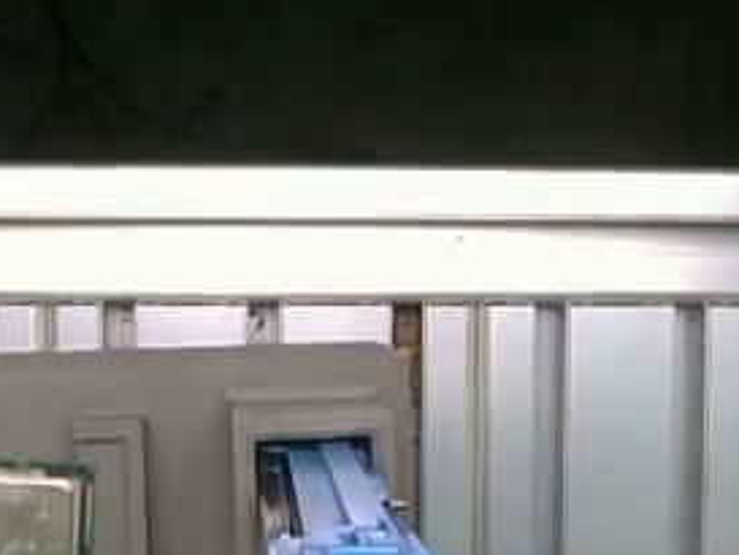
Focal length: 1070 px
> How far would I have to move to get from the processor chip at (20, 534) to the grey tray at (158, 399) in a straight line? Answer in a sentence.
The processor chip at (20, 534) and the grey tray at (158, 399) sit about 4.9cm from each other.
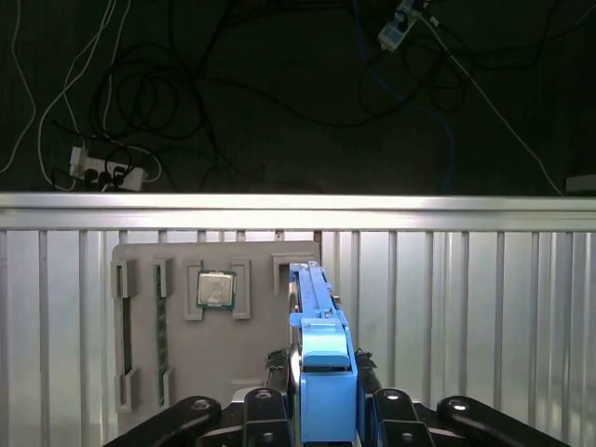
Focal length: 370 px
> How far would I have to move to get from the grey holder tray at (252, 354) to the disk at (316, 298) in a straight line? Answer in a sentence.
The grey holder tray at (252, 354) and the disk at (316, 298) sit about 22.2cm from each other.
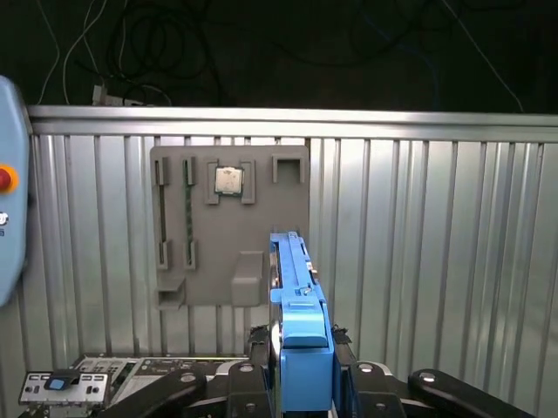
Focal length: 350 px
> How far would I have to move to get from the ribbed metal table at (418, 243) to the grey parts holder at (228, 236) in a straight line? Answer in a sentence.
The ribbed metal table at (418, 243) and the grey parts holder at (228, 236) sit about 26.1cm from each other.
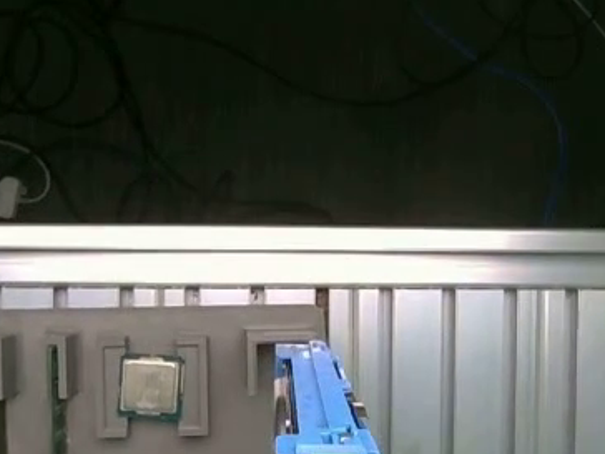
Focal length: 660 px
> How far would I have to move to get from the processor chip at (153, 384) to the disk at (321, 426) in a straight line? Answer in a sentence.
The processor chip at (153, 384) and the disk at (321, 426) sit about 22.9cm from each other.
